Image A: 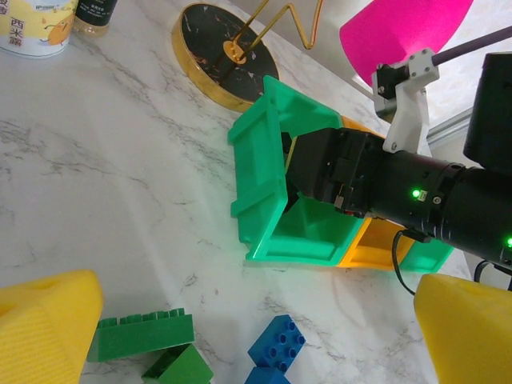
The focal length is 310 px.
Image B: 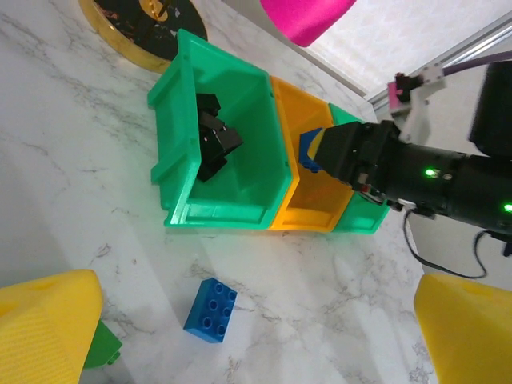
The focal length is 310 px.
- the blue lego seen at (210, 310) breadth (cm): 3.5
